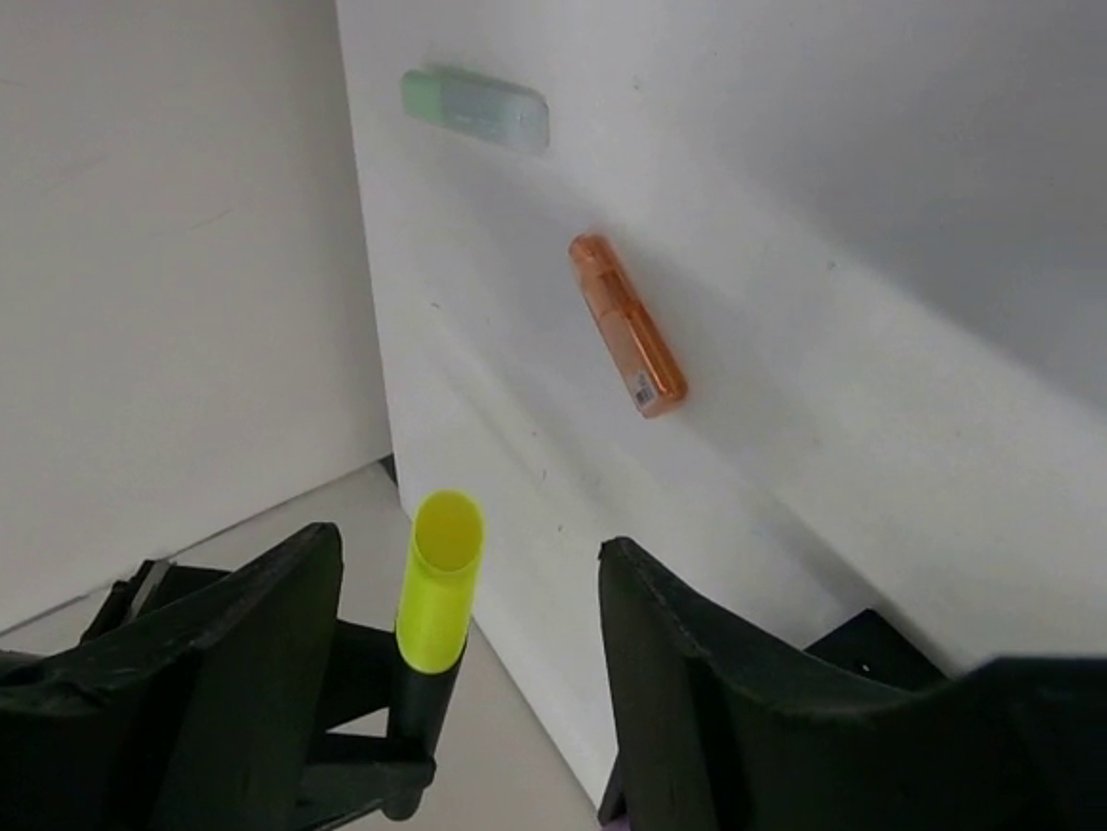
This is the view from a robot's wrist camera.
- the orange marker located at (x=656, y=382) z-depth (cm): 30.5
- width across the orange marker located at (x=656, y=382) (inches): 0.8
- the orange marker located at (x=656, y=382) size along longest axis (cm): 8.3
